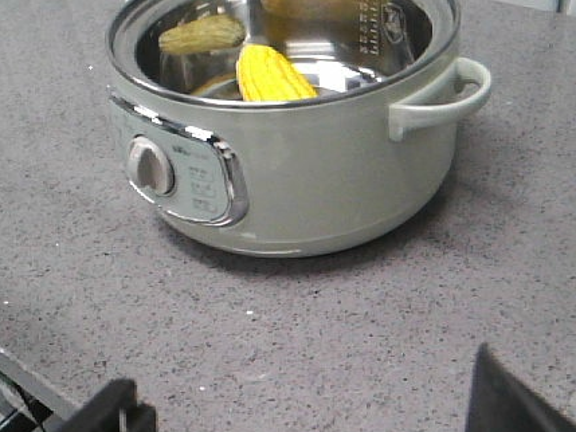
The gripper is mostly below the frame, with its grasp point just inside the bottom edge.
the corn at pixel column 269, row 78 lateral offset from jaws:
left by 2.4cm
